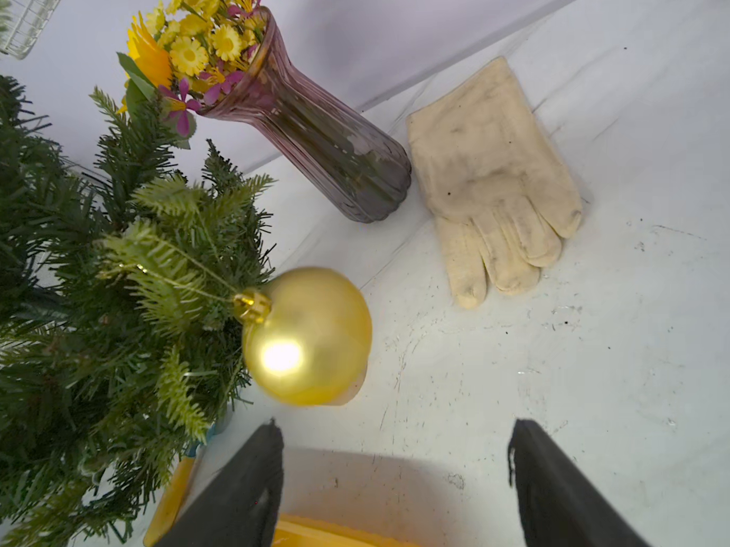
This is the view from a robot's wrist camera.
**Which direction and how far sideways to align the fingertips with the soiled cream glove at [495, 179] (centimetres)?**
To be in line with the soiled cream glove at [495, 179], the fingertips should slide 9.9 cm to the right.

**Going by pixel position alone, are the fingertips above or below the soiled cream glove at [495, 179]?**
In the photo, the fingertips are below the soiled cream glove at [495, 179].

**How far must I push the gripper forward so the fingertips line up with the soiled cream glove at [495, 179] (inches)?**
Along where the gripper points, the separation between its tips and the soiled cream glove at [495, 179] is 10.9 in.

